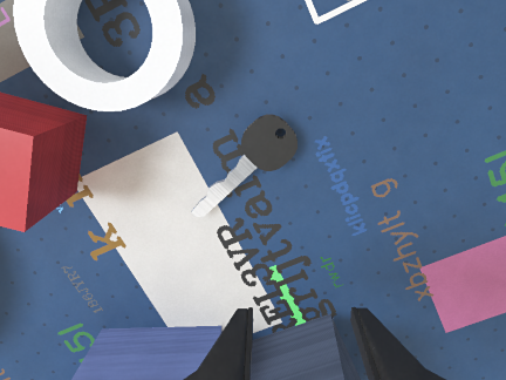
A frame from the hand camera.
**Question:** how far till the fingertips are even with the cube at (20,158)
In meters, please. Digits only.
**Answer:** 0.012

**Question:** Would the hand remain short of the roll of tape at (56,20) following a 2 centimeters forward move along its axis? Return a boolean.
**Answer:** true

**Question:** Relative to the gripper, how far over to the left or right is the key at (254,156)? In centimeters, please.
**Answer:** 1.5 to the left

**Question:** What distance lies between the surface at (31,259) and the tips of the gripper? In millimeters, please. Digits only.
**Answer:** 117

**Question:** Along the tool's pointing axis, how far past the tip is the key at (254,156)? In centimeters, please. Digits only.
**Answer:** 3.9

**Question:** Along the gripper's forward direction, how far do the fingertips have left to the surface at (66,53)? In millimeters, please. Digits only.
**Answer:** 31

